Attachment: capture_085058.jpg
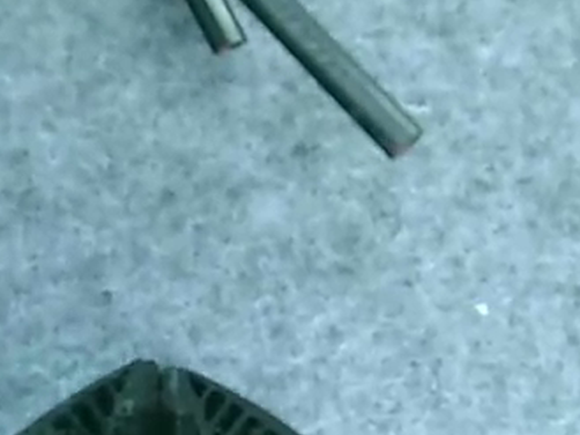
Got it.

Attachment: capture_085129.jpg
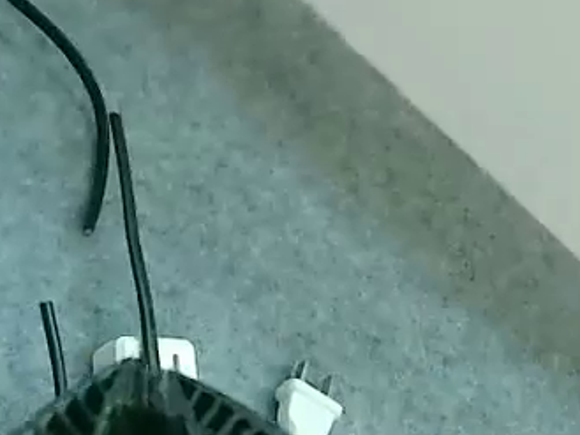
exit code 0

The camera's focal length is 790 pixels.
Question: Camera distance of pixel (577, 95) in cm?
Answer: 42.2 cm

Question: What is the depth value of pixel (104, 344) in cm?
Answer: 26.8 cm

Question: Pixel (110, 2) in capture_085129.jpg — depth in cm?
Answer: 33.8 cm

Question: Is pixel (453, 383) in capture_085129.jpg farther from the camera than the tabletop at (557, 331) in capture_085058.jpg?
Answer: Yes

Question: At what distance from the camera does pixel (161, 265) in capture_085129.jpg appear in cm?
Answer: 29.6 cm

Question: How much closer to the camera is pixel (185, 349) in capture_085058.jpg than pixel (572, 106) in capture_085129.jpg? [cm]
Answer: 30.5 cm

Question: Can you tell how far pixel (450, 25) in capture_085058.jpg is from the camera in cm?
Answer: 12.9 cm

